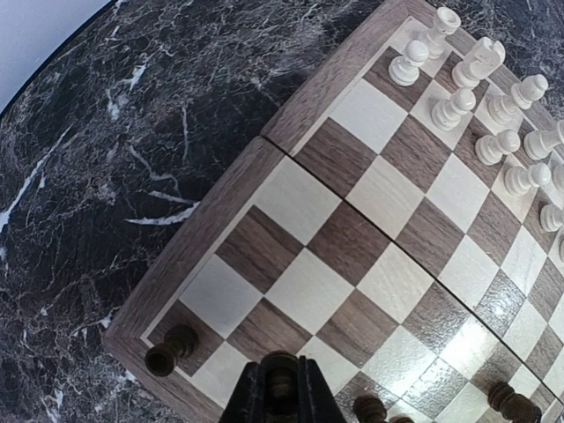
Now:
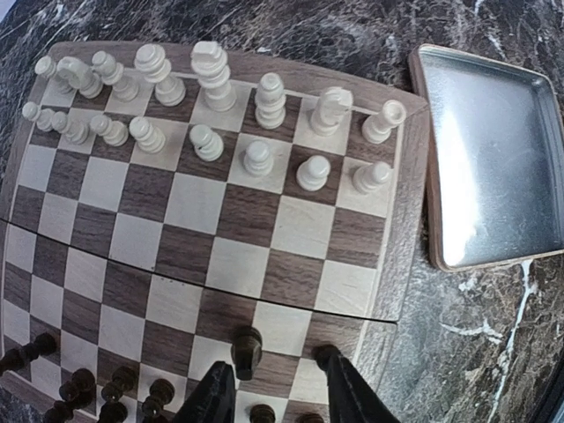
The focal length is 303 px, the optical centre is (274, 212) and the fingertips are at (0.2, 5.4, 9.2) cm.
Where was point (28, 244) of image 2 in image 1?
[318, 204]
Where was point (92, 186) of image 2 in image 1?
[446, 187]
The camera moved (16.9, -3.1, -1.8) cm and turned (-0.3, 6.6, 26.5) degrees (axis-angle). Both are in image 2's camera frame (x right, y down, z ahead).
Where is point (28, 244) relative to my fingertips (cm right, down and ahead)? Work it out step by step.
Match in image 1: (318, 204)
Lens distortion: too large to triangulate
Estimated depth ≈ 15.8 cm
Right of the camera ≈ -16.8 cm
Down from the camera ≈ 2.2 cm
From the fingertips = (right, down, depth) − fingertips = (-16.8, 2.2, 15.8) − (0.2, 5.4, 9.2) = (-17.0, -3.2, 6.6) cm
Is that point where the fingertips would close? no
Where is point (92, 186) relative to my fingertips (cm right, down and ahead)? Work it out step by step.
Match in image 1: (446, 187)
Lens distortion: too large to triangulate
Estimated depth ≈ 16.2 cm
Right of the camera ≈ -11.2 cm
Down from the camera ≈ -1.6 cm
From the fingertips = (right, down, depth) − fingertips = (-11.2, -1.6, 16.2) − (0.2, 5.4, 9.2) = (-11.4, -7.0, 7.0) cm
Is that point where the fingertips would close? no
